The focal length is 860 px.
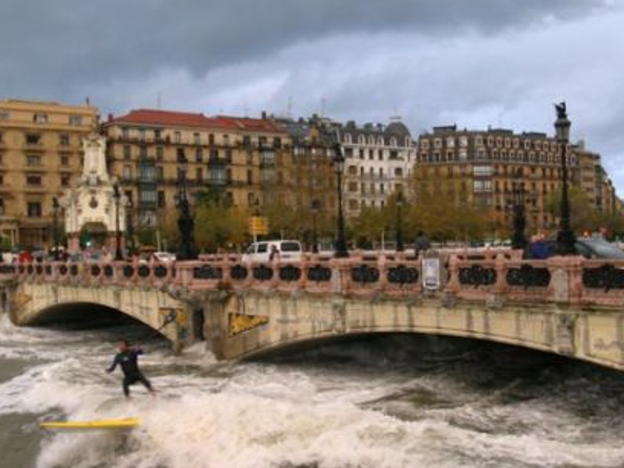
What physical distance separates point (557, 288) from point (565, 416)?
3481mm

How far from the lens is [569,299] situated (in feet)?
52.2

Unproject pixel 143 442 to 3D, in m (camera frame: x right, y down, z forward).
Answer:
(-3.24, 4.01, 16.65)

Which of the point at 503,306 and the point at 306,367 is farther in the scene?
the point at 306,367

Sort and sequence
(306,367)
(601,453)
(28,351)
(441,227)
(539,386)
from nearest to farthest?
(601,453), (539,386), (306,367), (28,351), (441,227)

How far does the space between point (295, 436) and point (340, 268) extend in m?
6.13

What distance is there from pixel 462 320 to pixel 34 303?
95.4ft

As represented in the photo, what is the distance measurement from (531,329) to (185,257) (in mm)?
14733

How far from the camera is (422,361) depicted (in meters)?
25.3

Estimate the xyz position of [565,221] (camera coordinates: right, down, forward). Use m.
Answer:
(5.42, -0.28, 18.36)

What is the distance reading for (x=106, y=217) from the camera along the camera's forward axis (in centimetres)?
5864

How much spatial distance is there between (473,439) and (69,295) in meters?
25.7

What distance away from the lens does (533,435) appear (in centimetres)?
1652

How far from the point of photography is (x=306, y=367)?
25307 mm

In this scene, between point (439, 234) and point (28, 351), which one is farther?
point (439, 234)

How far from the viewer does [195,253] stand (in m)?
30.4

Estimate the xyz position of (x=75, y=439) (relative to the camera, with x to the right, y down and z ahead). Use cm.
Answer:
(-464, 404, 1706)

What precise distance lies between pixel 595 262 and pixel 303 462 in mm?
6410

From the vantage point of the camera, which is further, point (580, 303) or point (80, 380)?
point (80, 380)

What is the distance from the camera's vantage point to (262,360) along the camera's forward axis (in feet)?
86.0

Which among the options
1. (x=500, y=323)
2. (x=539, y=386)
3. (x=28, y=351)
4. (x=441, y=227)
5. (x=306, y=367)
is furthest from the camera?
(x=441, y=227)

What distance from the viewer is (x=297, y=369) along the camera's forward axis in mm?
25029

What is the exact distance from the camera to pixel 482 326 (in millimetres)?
17865
